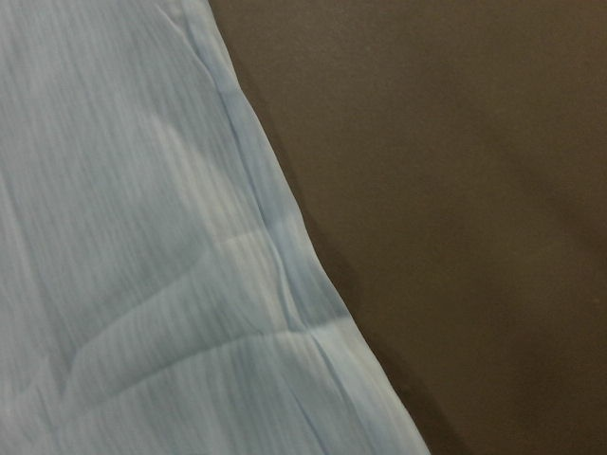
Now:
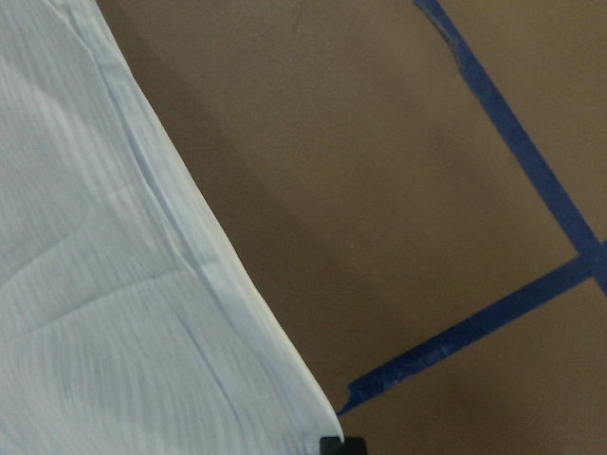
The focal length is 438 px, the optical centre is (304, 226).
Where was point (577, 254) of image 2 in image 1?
out of view
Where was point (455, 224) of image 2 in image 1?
out of view
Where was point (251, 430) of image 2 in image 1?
out of view
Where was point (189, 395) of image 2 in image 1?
out of view
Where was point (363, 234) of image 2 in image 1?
out of view
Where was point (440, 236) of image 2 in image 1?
out of view
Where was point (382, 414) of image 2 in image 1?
out of view
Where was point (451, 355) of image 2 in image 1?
out of view
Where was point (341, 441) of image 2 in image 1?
out of view
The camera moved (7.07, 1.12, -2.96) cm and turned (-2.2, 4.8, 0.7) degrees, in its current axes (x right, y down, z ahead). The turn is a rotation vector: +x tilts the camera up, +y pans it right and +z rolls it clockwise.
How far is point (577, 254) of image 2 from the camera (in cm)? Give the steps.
Same point in image 1: out of view, so can't triangulate
Depth ≈ 18.8 cm
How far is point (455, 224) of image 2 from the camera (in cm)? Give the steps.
Same point in image 1: out of view, so can't triangulate
Depth ≈ 19.5 cm
